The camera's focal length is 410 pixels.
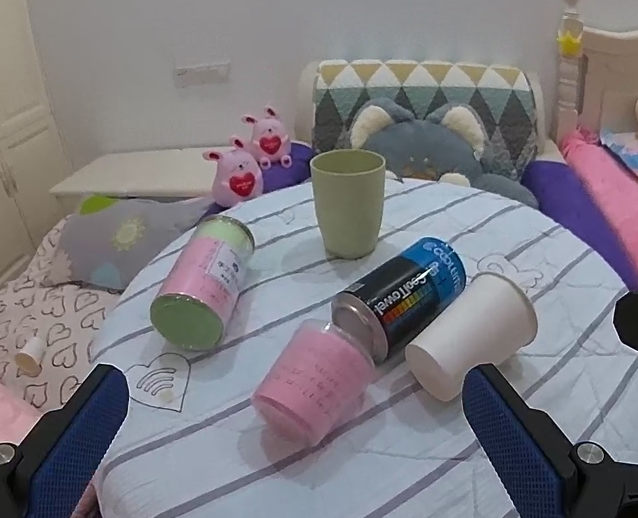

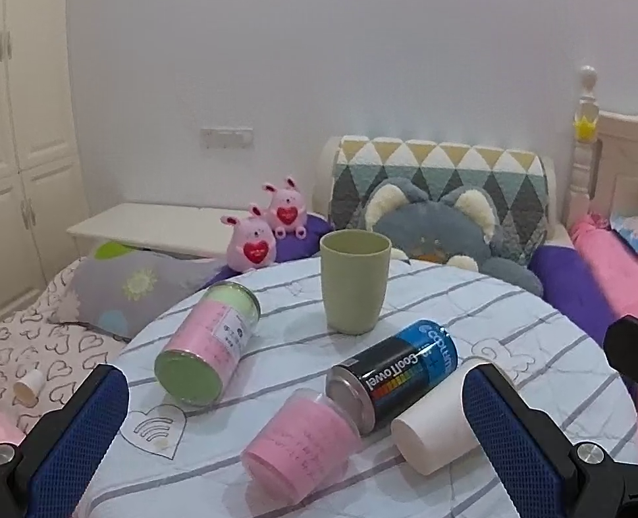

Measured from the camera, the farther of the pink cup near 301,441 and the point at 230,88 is the point at 230,88.
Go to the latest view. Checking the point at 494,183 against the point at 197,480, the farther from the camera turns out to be the point at 494,183.
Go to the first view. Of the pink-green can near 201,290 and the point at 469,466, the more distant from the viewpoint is the pink-green can near 201,290.
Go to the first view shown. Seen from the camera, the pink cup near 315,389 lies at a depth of 25 cm.
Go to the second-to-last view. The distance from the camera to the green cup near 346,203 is 41 cm.
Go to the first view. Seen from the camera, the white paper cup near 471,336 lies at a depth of 27 cm.
